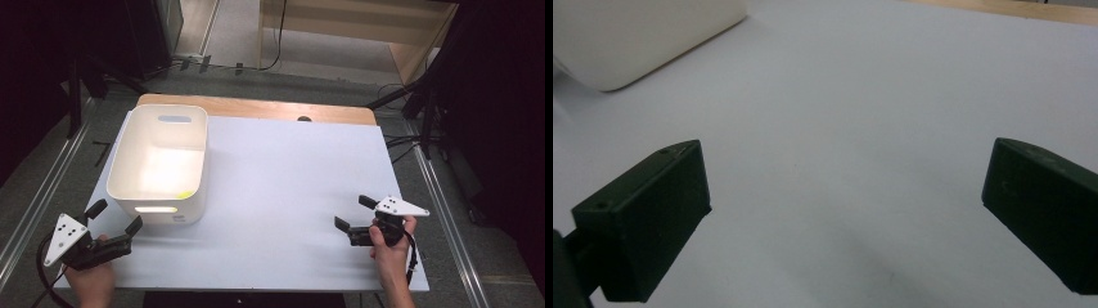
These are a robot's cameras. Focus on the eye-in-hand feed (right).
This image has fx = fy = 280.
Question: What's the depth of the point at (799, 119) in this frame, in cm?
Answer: 24.6

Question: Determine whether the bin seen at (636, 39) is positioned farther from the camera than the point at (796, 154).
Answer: Yes.

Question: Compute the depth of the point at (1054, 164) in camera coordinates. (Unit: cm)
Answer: 7.1

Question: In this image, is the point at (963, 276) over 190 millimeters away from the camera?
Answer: No.

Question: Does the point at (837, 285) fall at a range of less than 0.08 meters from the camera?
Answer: No.

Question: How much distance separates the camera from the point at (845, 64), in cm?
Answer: 29.8

